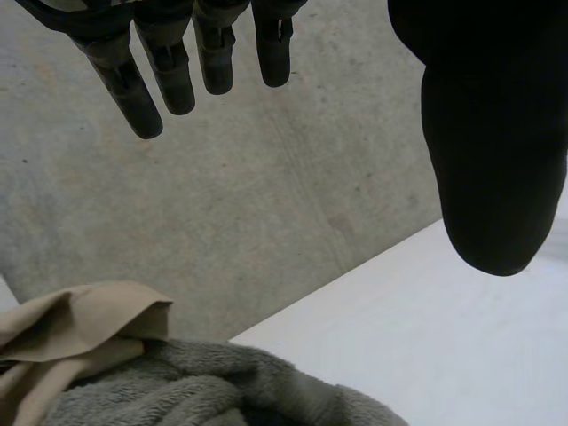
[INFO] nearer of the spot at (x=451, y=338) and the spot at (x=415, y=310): the spot at (x=451, y=338)
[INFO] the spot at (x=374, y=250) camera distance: 77.3 centimeters
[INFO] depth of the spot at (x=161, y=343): 27.2 centimeters
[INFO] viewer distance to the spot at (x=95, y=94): 62.2 centimeters
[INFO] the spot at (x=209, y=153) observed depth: 67.7 centimeters
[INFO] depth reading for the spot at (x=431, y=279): 56.6 centimeters
